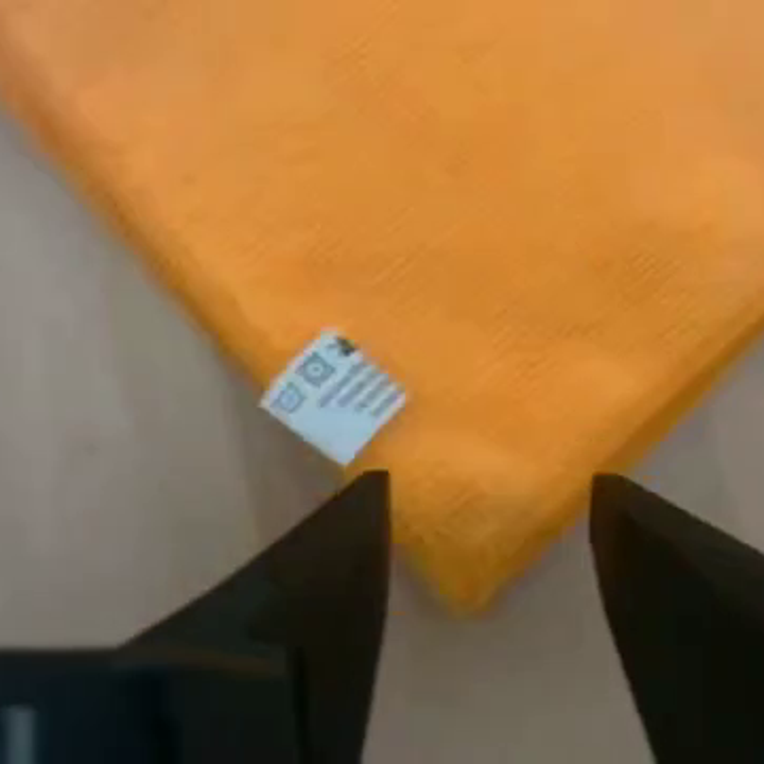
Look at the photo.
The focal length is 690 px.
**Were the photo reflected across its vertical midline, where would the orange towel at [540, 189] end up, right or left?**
left

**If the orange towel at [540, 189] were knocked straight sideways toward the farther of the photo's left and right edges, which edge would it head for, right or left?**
left

